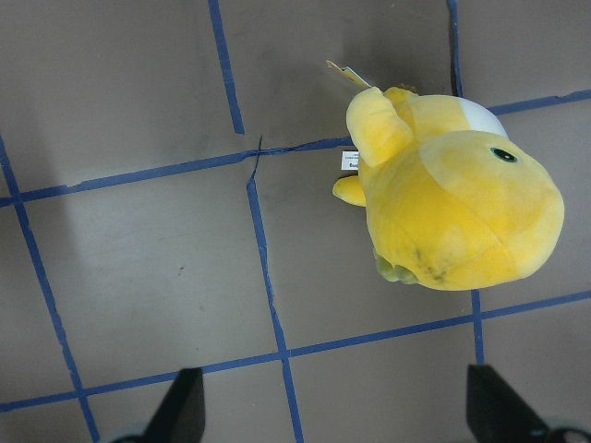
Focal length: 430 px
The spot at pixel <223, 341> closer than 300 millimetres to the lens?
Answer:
No
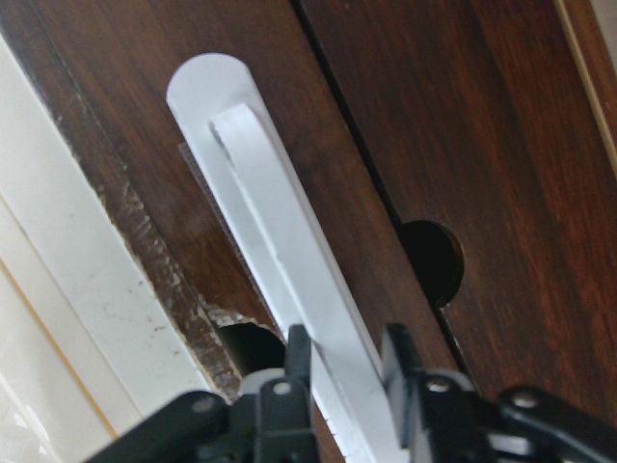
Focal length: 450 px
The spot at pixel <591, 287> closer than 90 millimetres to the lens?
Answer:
No
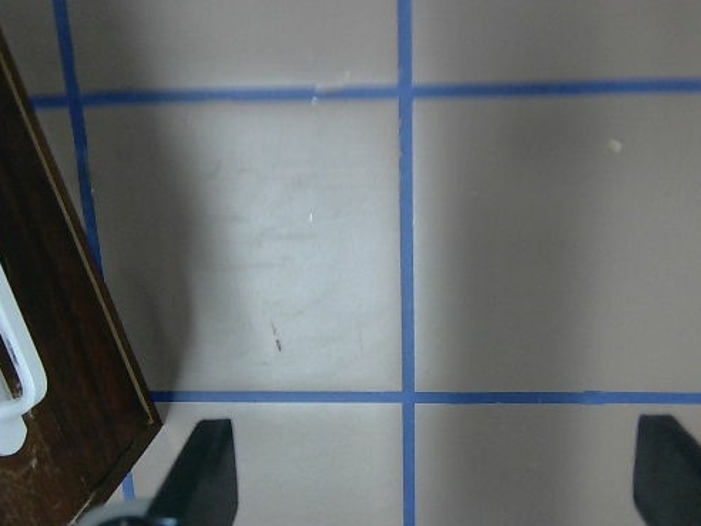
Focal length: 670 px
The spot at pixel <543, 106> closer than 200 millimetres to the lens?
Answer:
No
